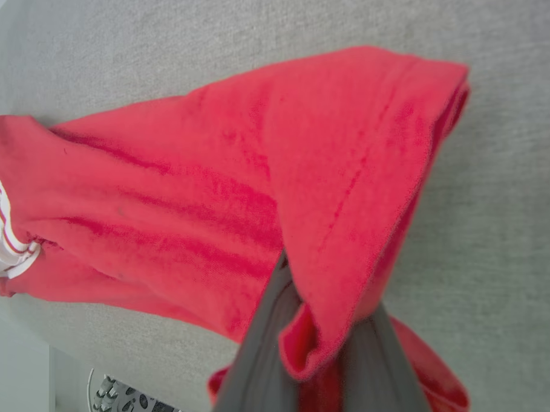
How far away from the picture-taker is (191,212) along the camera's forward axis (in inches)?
6.56

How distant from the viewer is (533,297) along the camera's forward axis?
0.088 meters

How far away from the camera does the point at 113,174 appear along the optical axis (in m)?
0.197

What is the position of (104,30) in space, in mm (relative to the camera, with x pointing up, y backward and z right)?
(125, -222, -121)

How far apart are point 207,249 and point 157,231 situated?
1.52 inches

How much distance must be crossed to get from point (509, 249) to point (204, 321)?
151 mm

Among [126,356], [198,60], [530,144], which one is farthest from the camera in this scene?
[126,356]

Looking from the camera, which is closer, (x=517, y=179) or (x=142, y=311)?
(x=517, y=179)

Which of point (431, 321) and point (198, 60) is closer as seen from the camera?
point (431, 321)

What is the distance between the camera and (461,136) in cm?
9.8

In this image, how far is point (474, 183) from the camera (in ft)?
0.317

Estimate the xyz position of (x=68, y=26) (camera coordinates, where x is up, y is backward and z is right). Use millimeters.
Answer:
(147, -258, -169)

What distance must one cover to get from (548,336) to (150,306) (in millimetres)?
201

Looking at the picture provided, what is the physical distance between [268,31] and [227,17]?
30 mm

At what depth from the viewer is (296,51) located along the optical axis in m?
0.134

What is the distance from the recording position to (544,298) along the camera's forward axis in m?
0.086

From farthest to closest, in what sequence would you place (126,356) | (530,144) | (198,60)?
(126,356), (198,60), (530,144)

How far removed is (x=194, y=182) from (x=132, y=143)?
0.179 feet

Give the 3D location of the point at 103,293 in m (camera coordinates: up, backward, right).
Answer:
(-0.060, -0.217, -0.117)

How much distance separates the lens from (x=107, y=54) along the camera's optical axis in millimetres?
217

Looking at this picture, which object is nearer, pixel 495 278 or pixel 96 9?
pixel 495 278

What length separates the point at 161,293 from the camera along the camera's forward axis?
17.7 cm

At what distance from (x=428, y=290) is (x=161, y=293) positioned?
14.2cm
